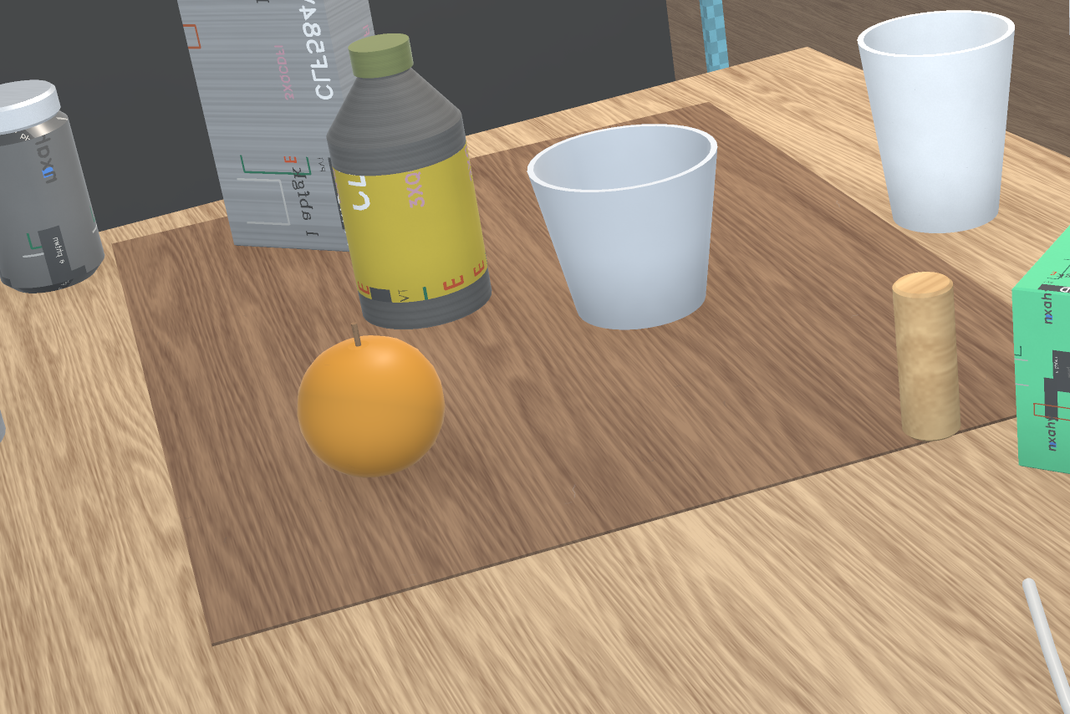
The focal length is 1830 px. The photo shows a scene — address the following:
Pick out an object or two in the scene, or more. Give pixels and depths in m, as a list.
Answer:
- bottle [406,193]: 0.889 m
- cup [940,114]: 0.898 m

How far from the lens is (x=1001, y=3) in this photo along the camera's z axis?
159.89 inches

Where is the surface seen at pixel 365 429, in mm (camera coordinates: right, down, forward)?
(-69, 30, 750)

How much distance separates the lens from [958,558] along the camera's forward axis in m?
0.66

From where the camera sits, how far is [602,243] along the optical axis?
855 millimetres

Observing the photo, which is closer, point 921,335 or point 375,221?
point 921,335

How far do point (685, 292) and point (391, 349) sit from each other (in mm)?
175

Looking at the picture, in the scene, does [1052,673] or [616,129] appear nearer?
[1052,673]

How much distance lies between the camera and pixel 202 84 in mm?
1022

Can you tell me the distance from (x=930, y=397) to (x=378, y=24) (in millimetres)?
791

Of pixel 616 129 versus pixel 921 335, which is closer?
pixel 921 335

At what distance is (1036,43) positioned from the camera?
3.77m

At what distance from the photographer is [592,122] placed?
1.18 metres

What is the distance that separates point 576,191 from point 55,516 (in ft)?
0.90

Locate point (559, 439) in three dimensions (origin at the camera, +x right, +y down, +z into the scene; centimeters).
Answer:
(1.1, 3.5, 79.0)

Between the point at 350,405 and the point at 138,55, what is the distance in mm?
694

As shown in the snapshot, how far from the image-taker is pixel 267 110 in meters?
1.01

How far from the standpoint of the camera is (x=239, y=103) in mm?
1017
